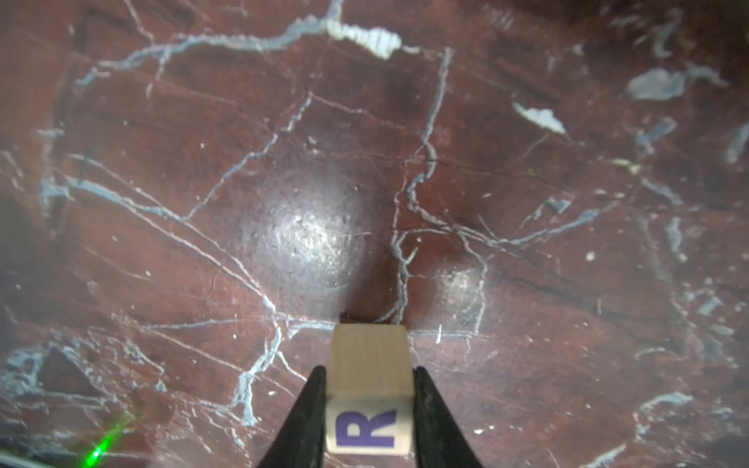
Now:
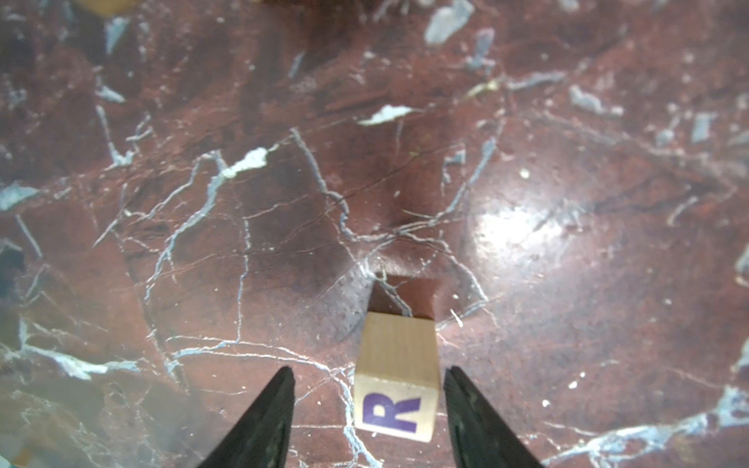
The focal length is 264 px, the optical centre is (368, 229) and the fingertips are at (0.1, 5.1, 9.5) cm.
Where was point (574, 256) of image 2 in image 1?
[565, 340]
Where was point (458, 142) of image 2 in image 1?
[571, 192]
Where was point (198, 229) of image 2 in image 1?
[237, 59]
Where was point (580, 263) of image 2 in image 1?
[563, 348]
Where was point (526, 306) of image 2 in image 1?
[499, 356]
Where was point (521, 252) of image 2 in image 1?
[533, 314]
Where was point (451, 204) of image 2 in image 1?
[520, 239]
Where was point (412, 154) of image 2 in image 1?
[529, 172]
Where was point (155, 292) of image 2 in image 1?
[101, 85]
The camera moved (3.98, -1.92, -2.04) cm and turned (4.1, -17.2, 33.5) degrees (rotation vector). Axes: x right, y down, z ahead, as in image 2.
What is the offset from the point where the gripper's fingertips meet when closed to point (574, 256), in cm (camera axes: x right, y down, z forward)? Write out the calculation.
Match in image 1: (565, 340)
Lens distortion: small
Without the rotation = (565, 340) rotated by (-4.1, 17.2, -33.5) degrees = (790, 198)
Disparity in x = 790 - 574 = 216 px
Pixels from centre = 790 - 368 = 422 px
Depth = (focal length * move right - pixels from centre * move ahead) / disparity = (264 * 3.98 - 422 * (-2.04)) / 216 = (1050.72 - (-860.88)) / 216 = 1911.6 / 216 = 8.8 cm
Right of the camera = (x - centre x) * depth / focal length = (574 - 368) * 8.8 / 264 = 6.9 cm
Down from the camera = (y - centre y) * depth / focal length = (256 - 229) * 8.8 / 264 = 0.9 cm
Offset = (right, down, depth) - fingertips = (6.9, 0.9, 8.8) - (0.1, 5.1, 9.5) = (6.8, -4.2, -0.7) cm
Is that point where the fingertips would close? no
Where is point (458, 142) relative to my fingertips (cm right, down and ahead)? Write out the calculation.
Match in image 1: (571, 192)
Lens distortion: small
Without the rotation = (571, 192) rotated by (-4.1, 17.2, -33.5) degrees = (651, 38)
Disparity in x = 651 - 458 = 193 px
Pixels from centre = 651 - 368 = 283 px
Depth = (focal length * move right - pixels from centre * move ahead) / disparity = (264 * 3.98 - 283 * (-2.04)) / 193 = (1050.72 - (-577.32)) / 193 = 1628.04 / 193 = 8.4 cm
Right of the camera: about 2.9 cm
Down from the camera: about -2.6 cm
Offset = (right, down, depth) - fingertips = (2.9, -2.6, 8.4) - (0.1, 5.1, 9.5) = (2.8, -7.7, -1.1) cm
Is that point where the fingertips would close? no
